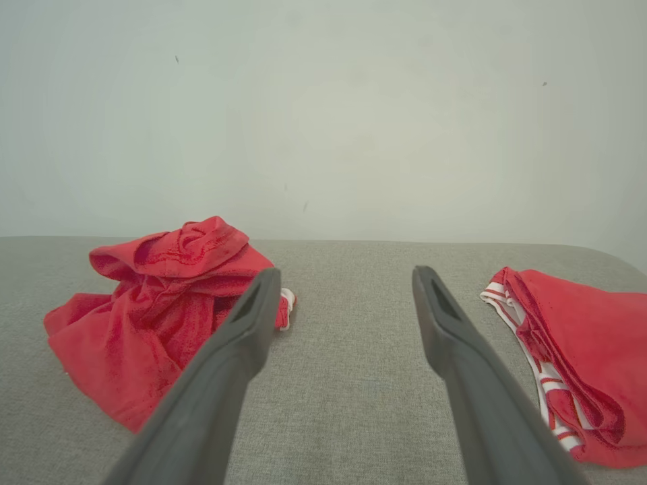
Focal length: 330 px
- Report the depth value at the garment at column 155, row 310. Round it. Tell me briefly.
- 9 in.
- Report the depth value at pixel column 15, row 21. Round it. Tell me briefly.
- 23 in.
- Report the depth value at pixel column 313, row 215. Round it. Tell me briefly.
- 25 in.
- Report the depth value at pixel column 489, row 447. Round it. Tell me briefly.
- 2 in.
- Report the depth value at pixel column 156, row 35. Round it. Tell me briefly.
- 22 in.
